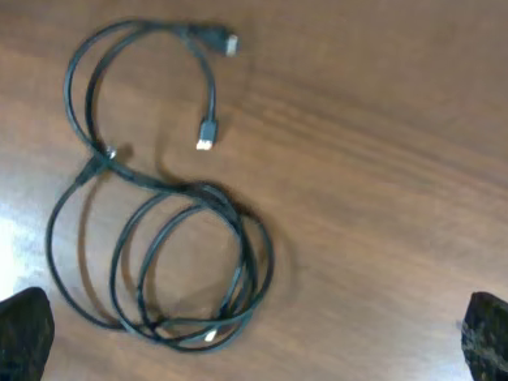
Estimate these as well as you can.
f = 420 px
side shift to align with the plug seen at 206,141 ... left by 4.9 centimeters
the plug seen at 206,141 ahead of fingertips along the approach axis ... 27.8 centimeters
